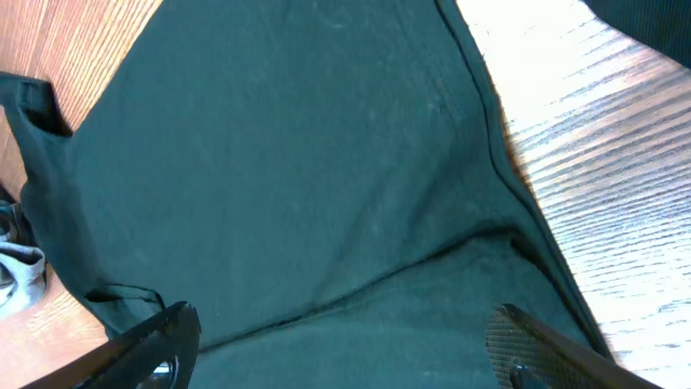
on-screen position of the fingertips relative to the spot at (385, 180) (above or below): Below.
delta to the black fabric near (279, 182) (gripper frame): Left: 45 mm; down: 24 mm; forward: 154 mm.
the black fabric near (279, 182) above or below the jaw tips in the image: Above.
